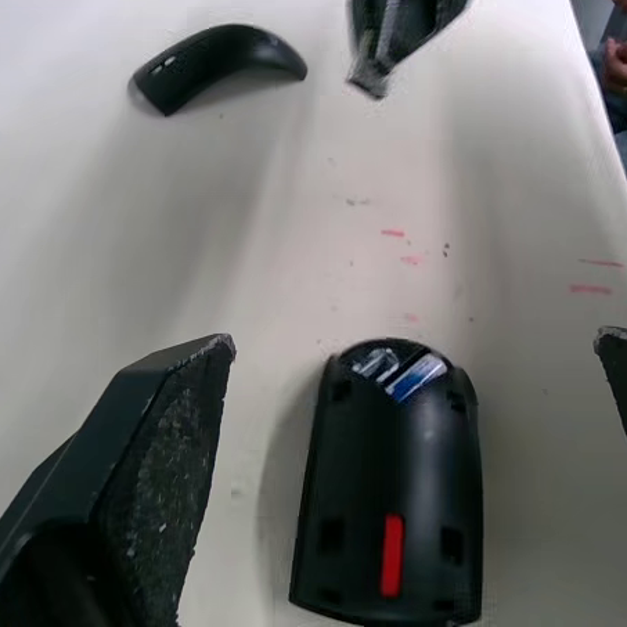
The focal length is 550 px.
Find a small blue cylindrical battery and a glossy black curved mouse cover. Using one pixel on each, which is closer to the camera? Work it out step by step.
Small blue cylindrical battery: at (409, 374), depth ≈ 19.5 cm
Glossy black curved mouse cover: at (219, 64), depth ≈ 33.5 cm
Depths: 19.5 < 33.5
Closer to the camera: small blue cylindrical battery
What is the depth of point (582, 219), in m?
0.295
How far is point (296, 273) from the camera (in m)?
0.254
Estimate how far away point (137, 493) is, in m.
0.062
